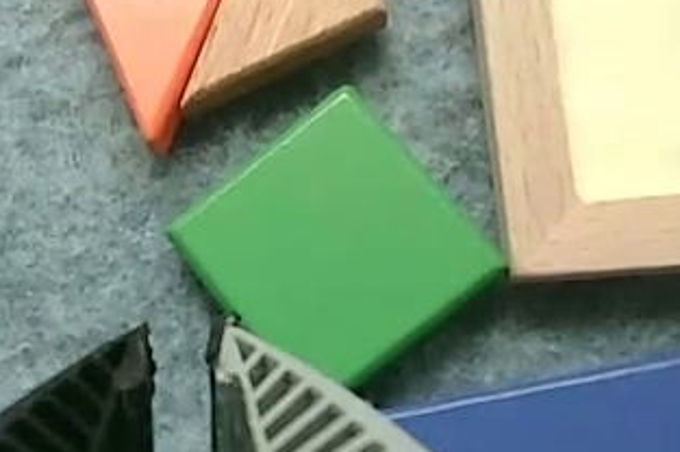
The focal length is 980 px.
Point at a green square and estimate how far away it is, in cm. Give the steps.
Position in the image: (333, 246)
Opposite edges: (261, 156), (409, 341)
Size in pixels = √((409 − 261)² + (341 − 156)²) = 237 px
True size ≈ 3.4 cm
Distance = focal length × true size / size in pixels = 980 × 3.4 / 237 = 14.1 cm
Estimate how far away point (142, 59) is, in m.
0.150
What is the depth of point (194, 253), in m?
0.143
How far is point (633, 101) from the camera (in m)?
0.142
